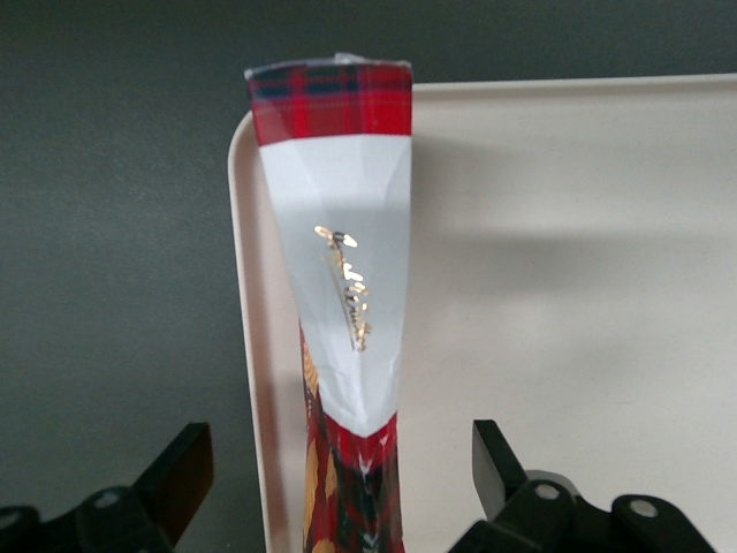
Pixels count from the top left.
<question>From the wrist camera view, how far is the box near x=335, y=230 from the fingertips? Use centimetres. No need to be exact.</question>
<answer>My estimate: 9 cm.</answer>
